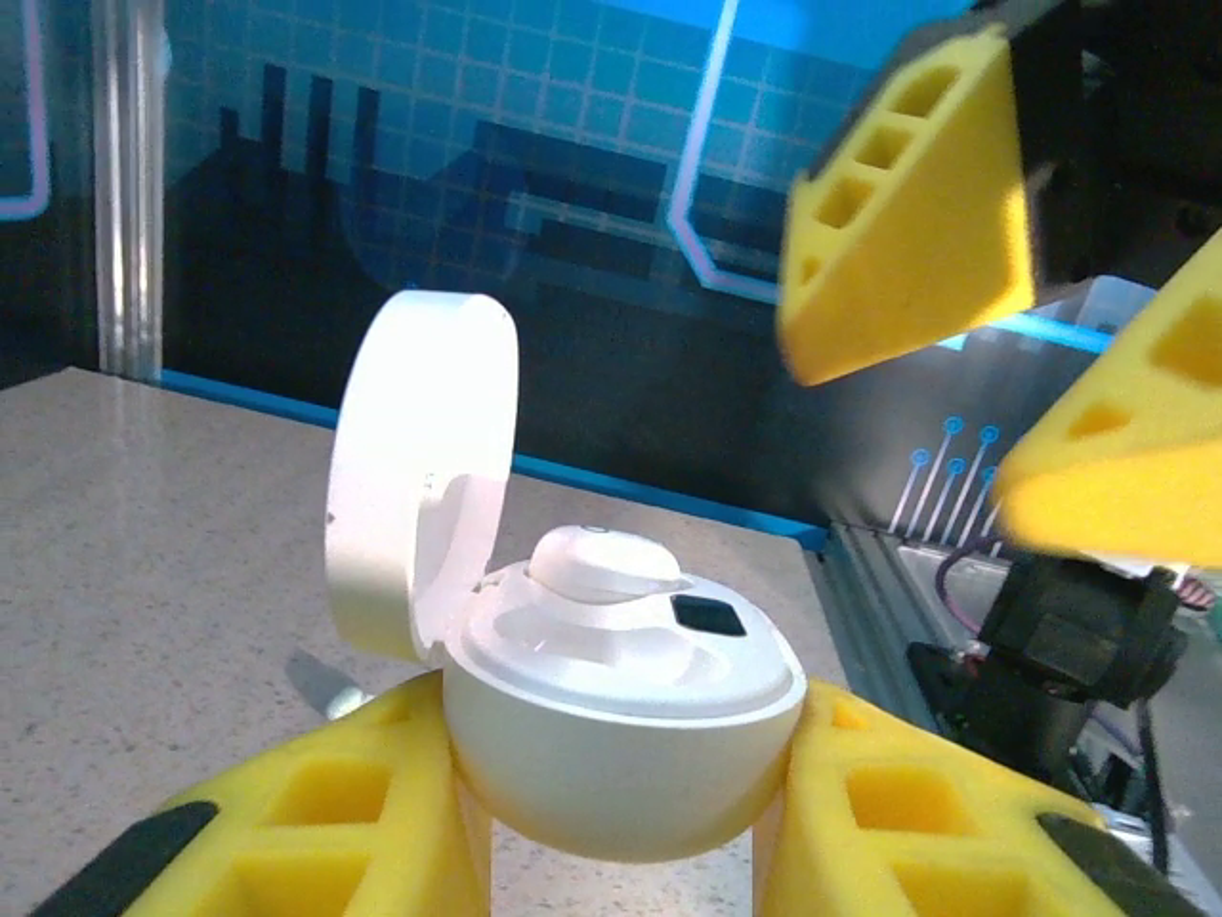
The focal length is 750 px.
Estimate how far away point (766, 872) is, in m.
0.08
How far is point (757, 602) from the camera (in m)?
0.57
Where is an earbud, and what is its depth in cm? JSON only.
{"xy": [587, 564], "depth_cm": 8.9}
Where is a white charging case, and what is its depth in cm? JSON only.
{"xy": [621, 721], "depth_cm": 6.3}
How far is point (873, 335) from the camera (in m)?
0.14
